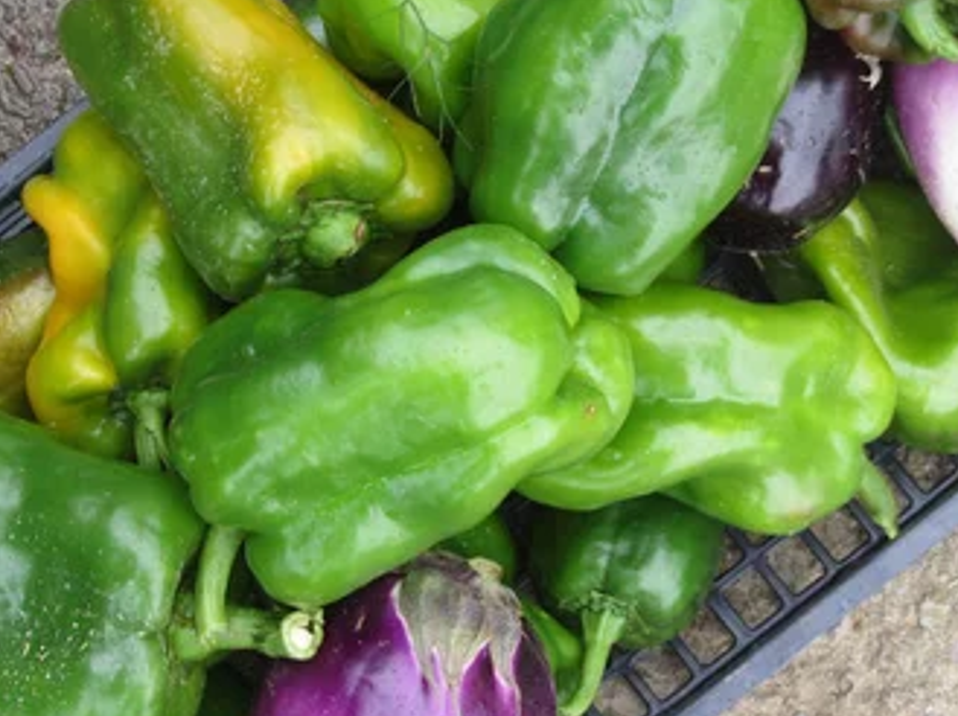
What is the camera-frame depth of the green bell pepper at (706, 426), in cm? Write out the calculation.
Edges: (520, 492), (892, 378)
True span across the view ≈ 11.5 cm
Apparent span = √((892 − 520)² + (492 − 378)²) = 389 px
Focal length ≈ 1710 px
Depth = focal length × true span / apparent span = 1710 × 11.5 / 389 = 50.6 cm
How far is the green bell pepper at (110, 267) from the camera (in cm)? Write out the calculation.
Edges: (99, 115), (106, 454)
True span across the view ≈ 10.2 cm
Apparent span = √((106 − 99)² + (454 − 115)²) = 339 px
Depth = focal length × true span / apparent span = 1710 × 10.2 / 339 = 51.5 cm
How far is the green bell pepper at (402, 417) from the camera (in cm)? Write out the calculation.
Edges: (194, 507), (582, 298)
True span across the view ≈ 11.6 cm
Apparent span = √((582 − 194)² + (507 − 298)²) = 441 px
Depth = focal length × true span / apparent span = 1710 × 11.6 / 441 = 45.0 cm
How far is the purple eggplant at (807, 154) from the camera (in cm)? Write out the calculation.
Edges: (838, 35), (733, 251)
True span across the view ≈ 7.2 cm
Apparent span = √((838 − 733)² + (251 − 35)²) = 240 px
Depth = focal length × true span / apparent span = 1710 × 7.2 / 240 = 51.3 cm
